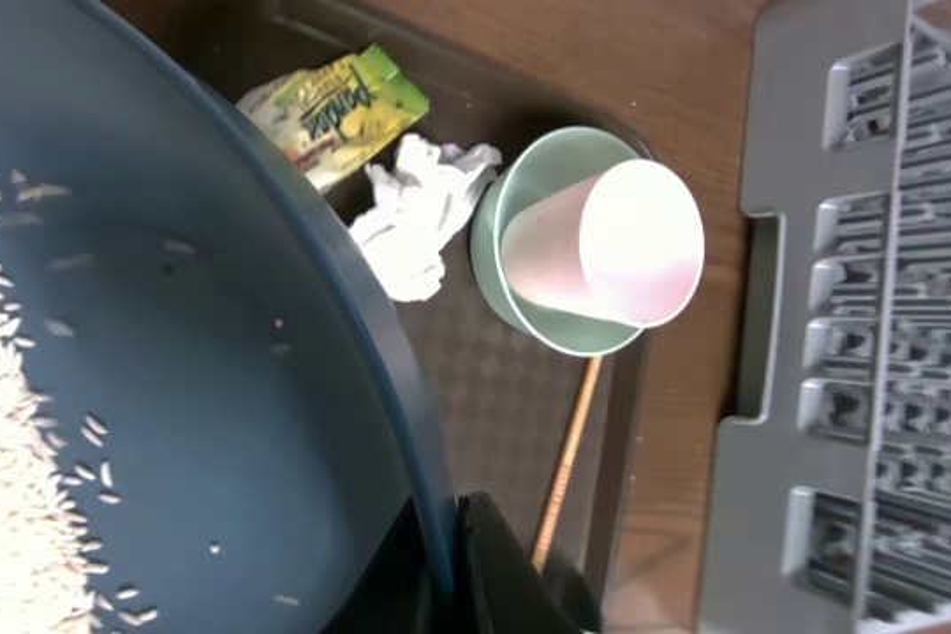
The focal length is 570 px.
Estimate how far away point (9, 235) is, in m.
0.119
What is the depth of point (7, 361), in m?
0.125
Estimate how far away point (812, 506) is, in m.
0.366
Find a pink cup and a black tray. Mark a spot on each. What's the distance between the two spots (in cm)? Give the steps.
Pink cup: pixel (604, 245), depth ≈ 25.6 cm
Black tray: pixel (502, 381), depth ≈ 33.1 cm
Difference across the image ≈ 7.9 cm
Depth difference = 33.1 - 25.6 = 7.5 cm
Total distance = √(difference across the image² + depth difference²) = √(7.9² + 7.5²) = 10.9 cm
